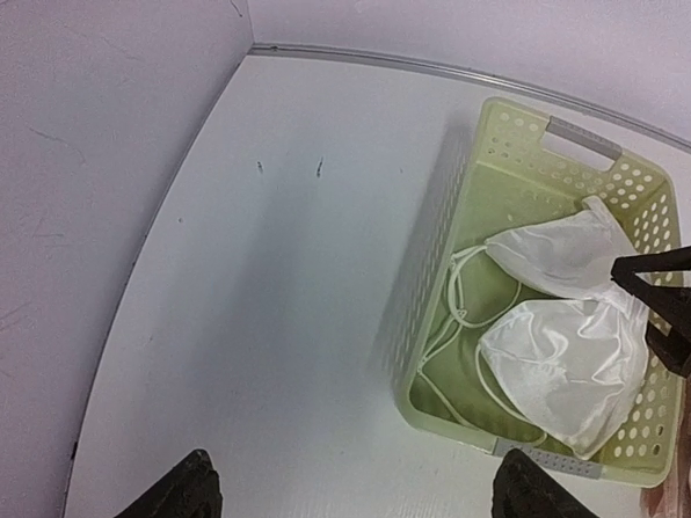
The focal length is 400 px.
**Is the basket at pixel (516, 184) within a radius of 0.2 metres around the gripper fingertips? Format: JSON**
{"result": false}

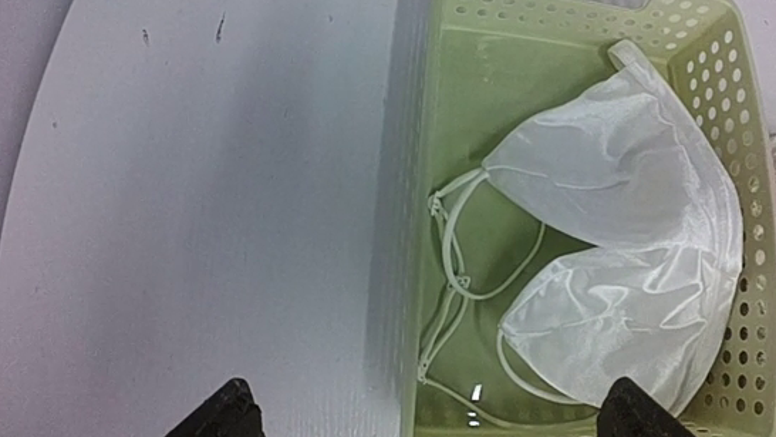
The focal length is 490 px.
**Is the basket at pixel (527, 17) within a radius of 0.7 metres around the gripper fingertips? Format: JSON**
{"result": true}

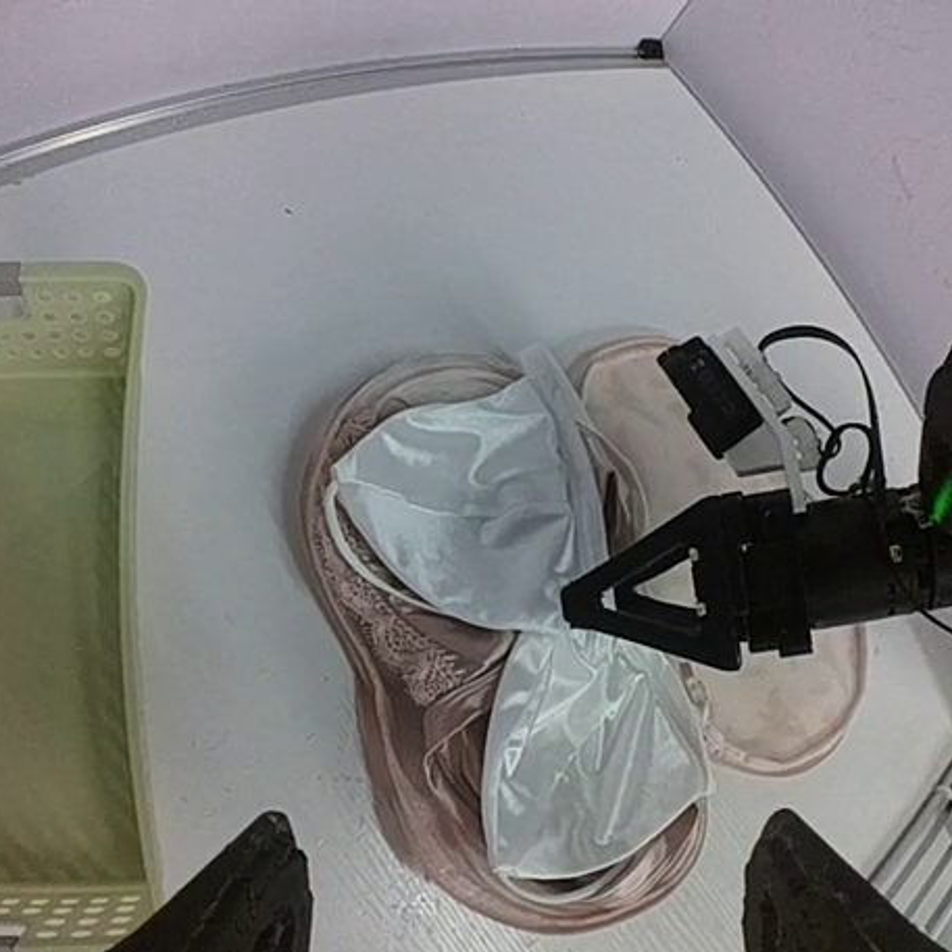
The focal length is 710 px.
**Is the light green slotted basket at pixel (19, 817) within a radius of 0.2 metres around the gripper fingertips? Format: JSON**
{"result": false}

